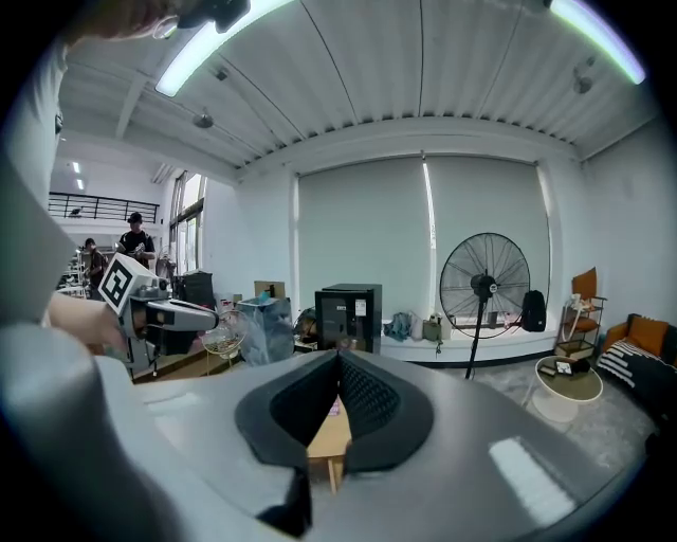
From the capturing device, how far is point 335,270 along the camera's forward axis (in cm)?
202.1

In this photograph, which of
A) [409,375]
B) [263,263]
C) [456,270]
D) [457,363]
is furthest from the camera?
[263,263]

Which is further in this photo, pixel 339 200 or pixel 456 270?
pixel 339 200

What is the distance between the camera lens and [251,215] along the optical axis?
86.91 inches

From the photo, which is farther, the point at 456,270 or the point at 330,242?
the point at 330,242

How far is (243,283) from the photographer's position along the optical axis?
2332 millimetres

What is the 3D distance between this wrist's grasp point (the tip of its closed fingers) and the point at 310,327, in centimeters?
167.6

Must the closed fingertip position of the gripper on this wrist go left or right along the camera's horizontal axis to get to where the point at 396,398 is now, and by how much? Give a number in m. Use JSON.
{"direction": "right", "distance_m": 0.033}

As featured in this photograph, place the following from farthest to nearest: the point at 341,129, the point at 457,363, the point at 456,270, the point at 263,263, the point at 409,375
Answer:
1. the point at 263,263
2. the point at 341,129
3. the point at 457,363
4. the point at 456,270
5. the point at 409,375

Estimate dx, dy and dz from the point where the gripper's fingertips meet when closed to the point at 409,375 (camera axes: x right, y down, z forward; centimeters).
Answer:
(4.4, 0.1, -3.7)

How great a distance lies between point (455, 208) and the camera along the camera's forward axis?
59.15 inches

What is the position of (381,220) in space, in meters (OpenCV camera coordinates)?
(0.508, -0.584, 1.796)

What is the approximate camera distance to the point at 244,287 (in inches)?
91.69

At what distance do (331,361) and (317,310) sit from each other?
98.3 cm

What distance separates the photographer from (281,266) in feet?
6.754

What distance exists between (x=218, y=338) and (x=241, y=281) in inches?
39.39

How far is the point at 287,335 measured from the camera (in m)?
1.897

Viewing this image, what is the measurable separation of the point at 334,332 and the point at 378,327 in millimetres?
334

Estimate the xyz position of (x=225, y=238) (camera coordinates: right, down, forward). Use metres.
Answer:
(-1.971, -0.558, 2.449)

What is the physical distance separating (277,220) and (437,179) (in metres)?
2.079

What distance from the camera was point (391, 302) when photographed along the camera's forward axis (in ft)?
6.028

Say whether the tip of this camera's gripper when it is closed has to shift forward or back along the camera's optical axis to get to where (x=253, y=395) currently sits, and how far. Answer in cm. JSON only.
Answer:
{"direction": "back", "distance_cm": 5.3}

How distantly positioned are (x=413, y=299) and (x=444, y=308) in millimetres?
649

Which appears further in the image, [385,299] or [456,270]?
[385,299]

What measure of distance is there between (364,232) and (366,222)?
0.386ft

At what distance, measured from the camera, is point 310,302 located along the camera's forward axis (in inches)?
85.27

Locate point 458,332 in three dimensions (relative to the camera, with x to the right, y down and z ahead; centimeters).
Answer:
(139.1, 72.1, 152.1)
